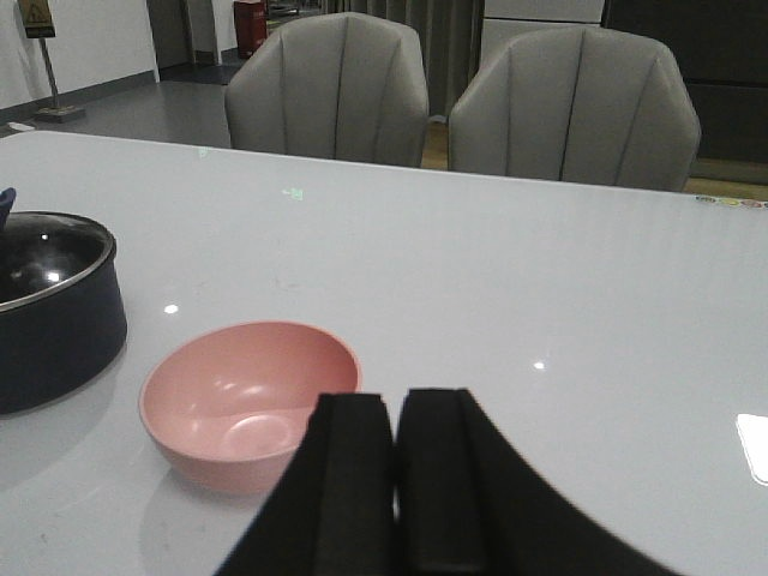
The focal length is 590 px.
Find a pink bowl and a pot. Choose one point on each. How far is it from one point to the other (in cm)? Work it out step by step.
Pink bowl: pixel (228, 405), depth ~ 39.9 cm
Pot: pixel (63, 315), depth ~ 40.6 cm
Gap across the image ~ 12.9 cm
Depth gap = 40.6 - 39.9 = 0.7 cm
Straight-line distance = sqrt(gap across the image**2 + depth gap**2) = sqrt(12.9**2 + 0.7**2) = 12.9 cm
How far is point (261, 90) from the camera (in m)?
1.35
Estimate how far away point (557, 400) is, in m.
0.44
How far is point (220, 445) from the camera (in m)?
0.38
